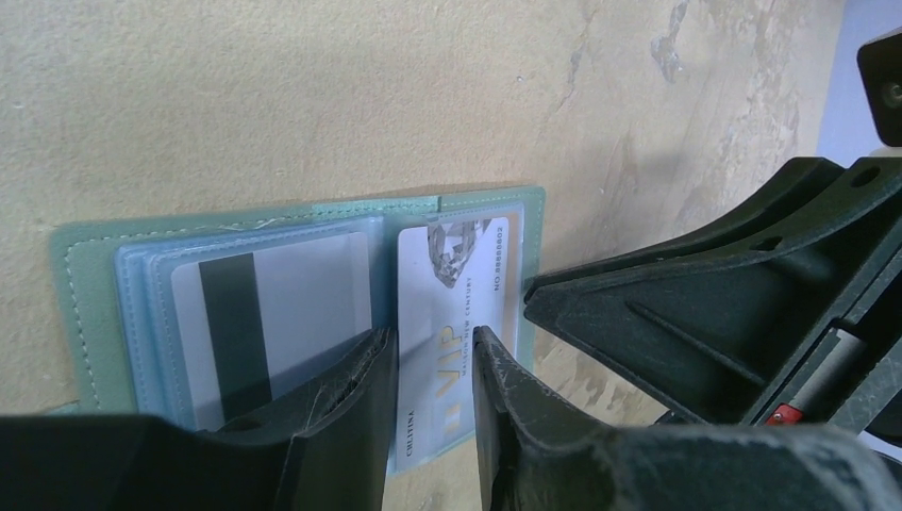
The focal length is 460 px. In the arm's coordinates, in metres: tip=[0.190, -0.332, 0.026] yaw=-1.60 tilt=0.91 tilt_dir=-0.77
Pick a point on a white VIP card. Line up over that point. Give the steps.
White VIP card: pixel (458, 263)
Going straight down, the gripper lands at: (409, 326)
Gap right in the picture ≈ 0.021 m
Gap up in the picture ≈ 0.020 m
Picture right, in the arm's axes = (cos(yaw), sin(yaw)) = (cos(-1.60), sin(-1.60)) = (-0.029, -1.000)
Picture up, in the arm's axes = (-sin(yaw), cos(yaw)) = (1.000, -0.029)
Move = gap right · picture right + gap up · picture up = 0.021 · (-0.029, -1.000) + 0.020 · (1.000, -0.029) = (0.019, -0.022) m
Target = tip + move = (0.190, -0.332) + (0.019, -0.022) = (0.209, -0.354) m
Length of the move = √(0.019² + (-0.022)²) = 0.029 m
Lined up to begin with (within 0.02 m)? 0.029 ≥ 0.02, so no
